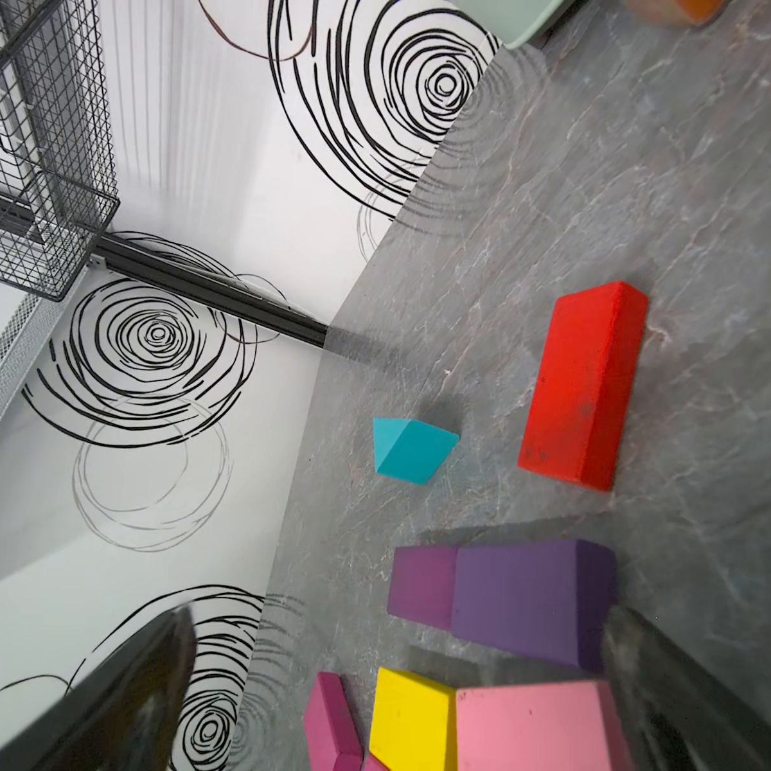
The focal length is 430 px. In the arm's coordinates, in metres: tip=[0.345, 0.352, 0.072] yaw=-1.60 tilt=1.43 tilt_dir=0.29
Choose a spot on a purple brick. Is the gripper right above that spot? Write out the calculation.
Purple brick: at (536, 595)
Going straight down, the gripper lands at: (574, 656)
Gap right in the image ≈ -0.009 m
Gap up in the image ≈ 0.016 m
Image right, in the arm's axes = (cos(yaw), sin(yaw)) = (cos(-1.60), sin(-1.60)) = (-0.029, -1.000)
Image up, in the arm's axes = (-sin(yaw), cos(yaw)) = (1.000, -0.029)
Move = gap right × image right + gap up × image up = -0.009 × (-0.029, -1.000) + 0.016 × (1.000, -0.029) = (0.016, 0.009) m
Goal = tip + move = (0.345, 0.352) + (0.016, 0.009) = (0.361, 0.361) m
Distance to move = √(0.016² + 0.009²) = 0.018 m
Lined up (within 0.02 m)? 0.018 < 0.02, so yes
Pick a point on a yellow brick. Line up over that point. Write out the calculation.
Yellow brick: at (416, 705)
Going straight down, the gripper lands at: (574, 656)
Gap right in the image ≈ -0.083 m
Gap up in the image ≈ 0.002 m
Image right, in the arm's axes = (cos(yaw), sin(yaw)) = (cos(-1.60), sin(-1.60)) = (-0.029, -1.000)
Image up, in the arm's axes = (-sin(yaw), cos(yaw)) = (1.000, -0.029)
Move = gap right × image right + gap up × image up = -0.083 × (-0.029, -1.000) + 0.002 × (1.000, -0.029) = (0.004, 0.083) m
Goal = tip + move = (0.345, 0.352) + (0.004, 0.083) = (0.349, 0.435) m
Distance to move = √(0.004² + 0.083²) = 0.083 m
Already lined up (within 0.02 m)? 0.083 ≥ 0.02, so no
